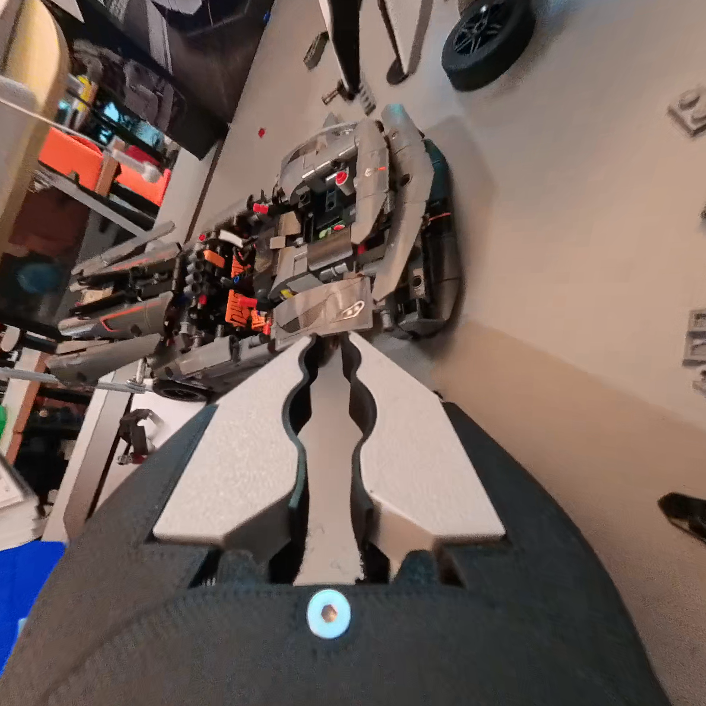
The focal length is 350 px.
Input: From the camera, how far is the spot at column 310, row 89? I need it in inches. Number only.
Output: 12.8
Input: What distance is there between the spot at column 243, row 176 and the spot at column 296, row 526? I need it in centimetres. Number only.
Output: 38.3
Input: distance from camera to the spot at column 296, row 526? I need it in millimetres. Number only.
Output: 71
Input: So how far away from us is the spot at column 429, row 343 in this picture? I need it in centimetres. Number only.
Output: 17.2
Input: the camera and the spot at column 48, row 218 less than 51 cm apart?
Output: No
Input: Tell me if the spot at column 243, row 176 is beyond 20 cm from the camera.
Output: Yes
